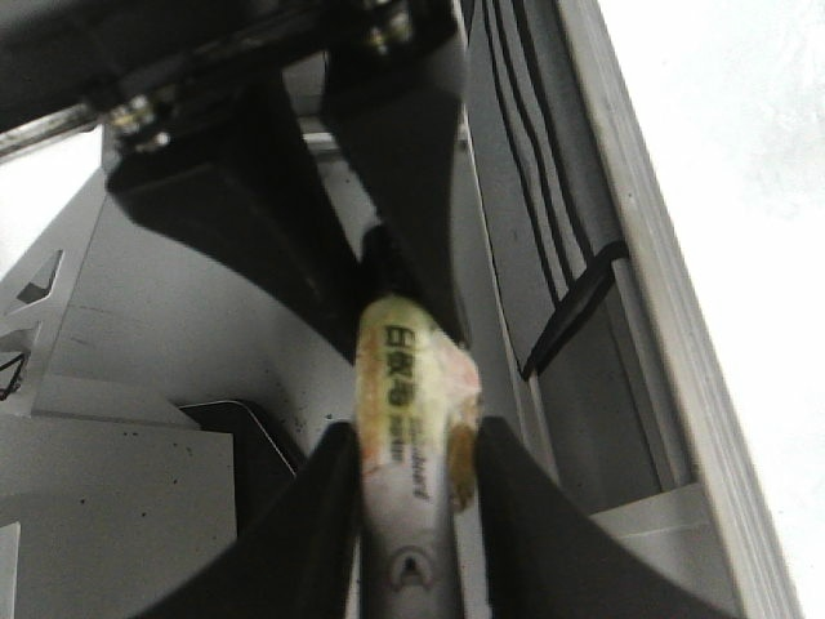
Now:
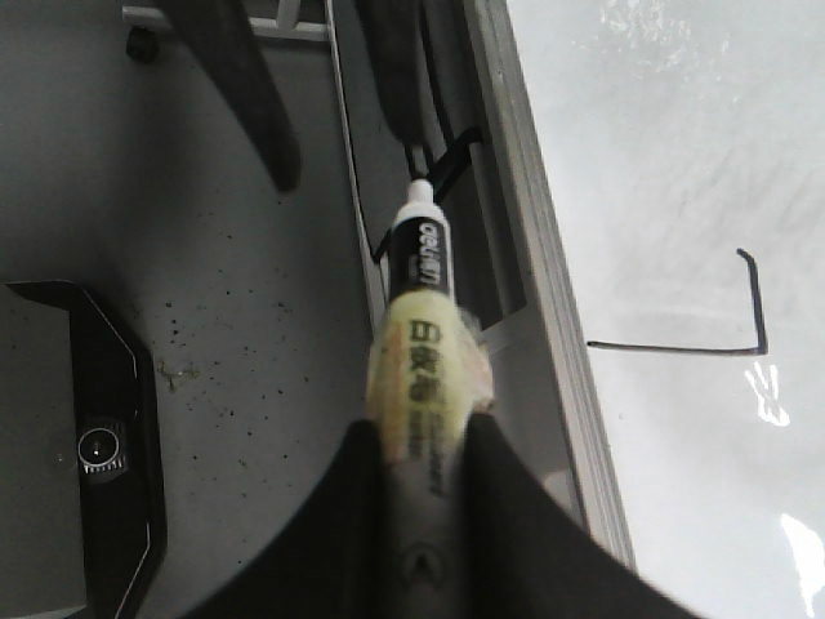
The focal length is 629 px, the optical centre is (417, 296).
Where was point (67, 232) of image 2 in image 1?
[240, 350]
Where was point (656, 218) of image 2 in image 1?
out of view
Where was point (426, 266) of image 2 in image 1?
moved
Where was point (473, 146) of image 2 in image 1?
[617, 263]
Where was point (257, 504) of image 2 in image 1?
out of view
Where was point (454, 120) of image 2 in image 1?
[593, 233]
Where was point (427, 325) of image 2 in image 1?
moved
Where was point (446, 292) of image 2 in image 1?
moved
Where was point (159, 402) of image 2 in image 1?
hidden
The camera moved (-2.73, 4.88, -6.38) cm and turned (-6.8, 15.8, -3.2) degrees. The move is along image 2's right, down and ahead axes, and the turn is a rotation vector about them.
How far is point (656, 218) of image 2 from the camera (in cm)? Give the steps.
Match in image 1: out of view, so can't triangulate
Depth by eye ≈ 30.5 cm
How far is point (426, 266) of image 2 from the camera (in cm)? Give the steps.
Match in image 1: it moved, so can't triangulate
Depth by eye ≈ 13.6 cm
